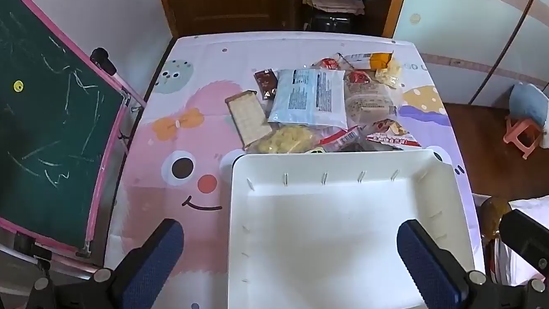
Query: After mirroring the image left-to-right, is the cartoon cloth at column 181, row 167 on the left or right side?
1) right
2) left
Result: 1
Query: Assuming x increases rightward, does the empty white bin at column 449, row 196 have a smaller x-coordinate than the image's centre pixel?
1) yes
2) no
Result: 2
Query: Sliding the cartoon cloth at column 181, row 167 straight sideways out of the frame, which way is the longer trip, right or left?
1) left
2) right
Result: 2
